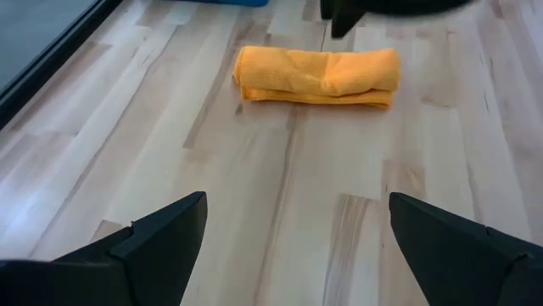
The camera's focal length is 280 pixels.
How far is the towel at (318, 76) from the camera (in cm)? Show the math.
Physical size ≈ 19.2 cm
Opposite edges: (233, 74), (399, 78)
Size in pixels = sqrt((399 - 233)^2 + (78 - 74)^2) = 166 px
Distance = focal length * physical size / size in pixels = 280 * 19.2 / 166 = 32.4 cm
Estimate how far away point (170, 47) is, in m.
0.41
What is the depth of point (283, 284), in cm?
23.5
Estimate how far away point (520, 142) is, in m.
0.30
